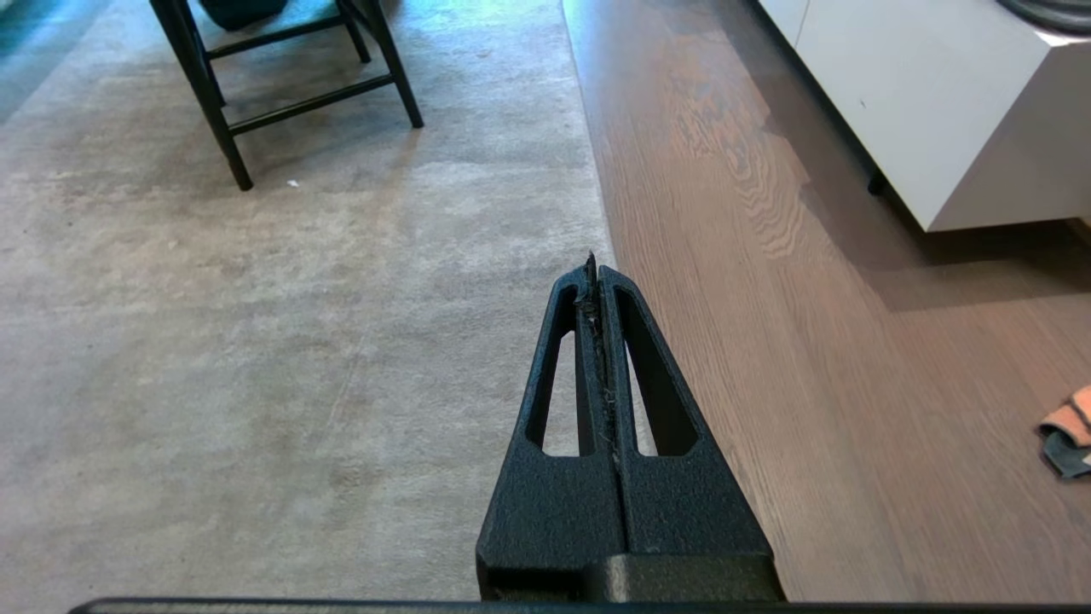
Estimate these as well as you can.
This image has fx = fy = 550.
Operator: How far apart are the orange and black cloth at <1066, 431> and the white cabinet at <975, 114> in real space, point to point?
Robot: approx. 45.0 centimeters
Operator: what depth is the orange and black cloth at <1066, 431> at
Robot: approx. 74.7 centimeters
